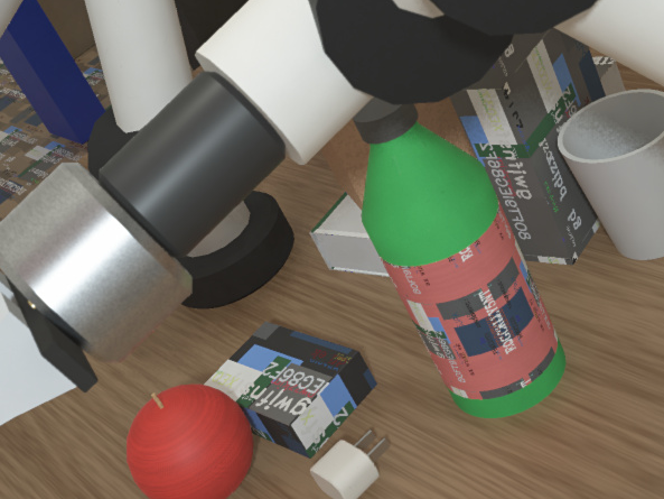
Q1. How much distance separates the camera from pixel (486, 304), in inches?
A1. Depth: 23.8 in.

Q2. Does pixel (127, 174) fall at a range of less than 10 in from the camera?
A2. Nope.

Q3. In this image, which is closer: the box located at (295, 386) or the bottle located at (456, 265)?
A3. Going with the bottle.

